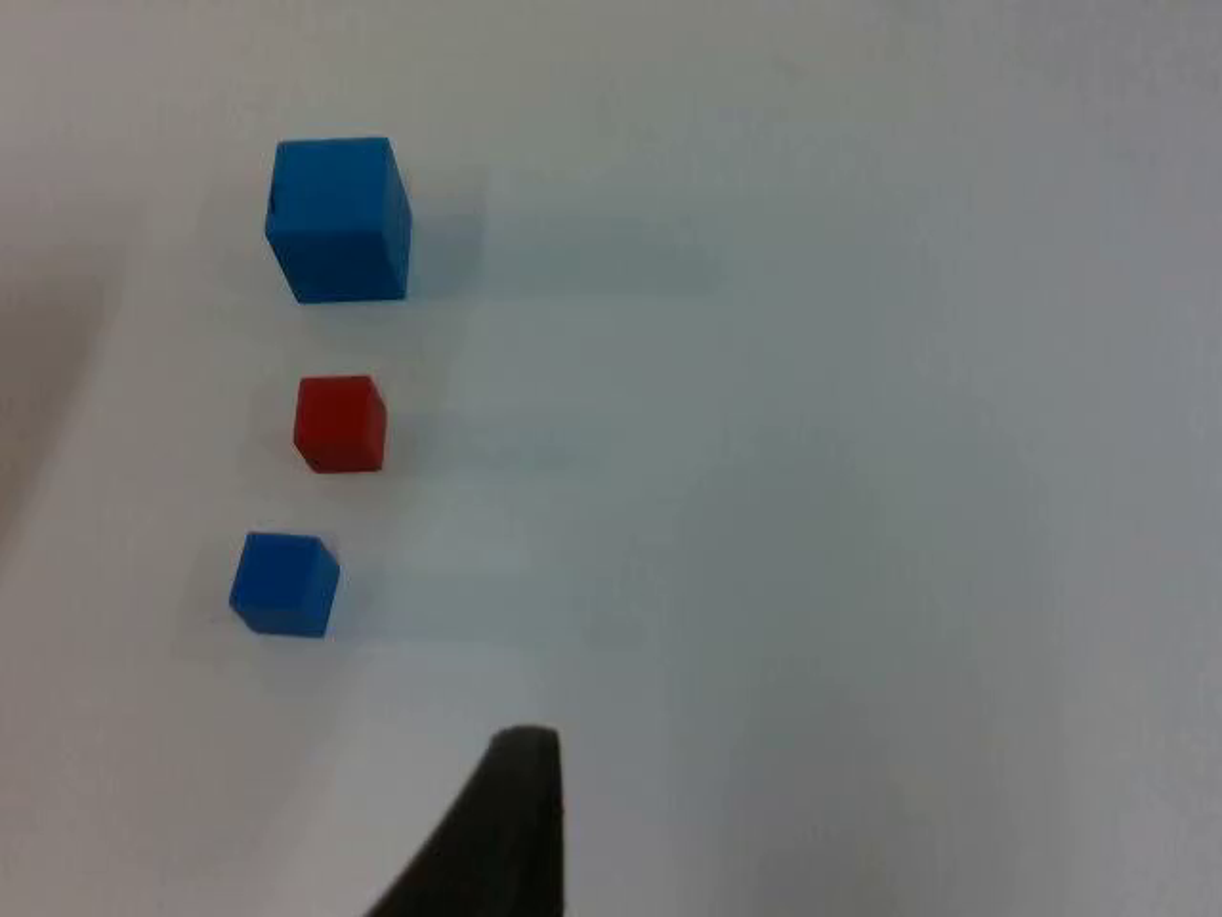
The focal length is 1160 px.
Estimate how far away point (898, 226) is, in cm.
52.5
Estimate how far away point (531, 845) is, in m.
0.090
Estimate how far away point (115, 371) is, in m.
0.519
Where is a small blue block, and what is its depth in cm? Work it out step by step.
Location: (287, 581)
Endpoints: (273, 632), (297, 536)
Apparent size = √((297 - 273)² + (632 - 536)²) = 99 px
Real size ≈ 3.9 cm
Distance = focal length · real size / apparent size = 1160 · 3.9 / 99 = 45.7 cm
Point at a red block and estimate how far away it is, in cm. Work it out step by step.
Location: (340, 411)
Endpoints: (339, 377), (339, 472)
Apparent size = 472 - 377 = 95 px
Real size ≈ 4.0 cm
Distance = focal length · real size / apparent size = 1160 · 4.0 / 95 = 48.8 cm
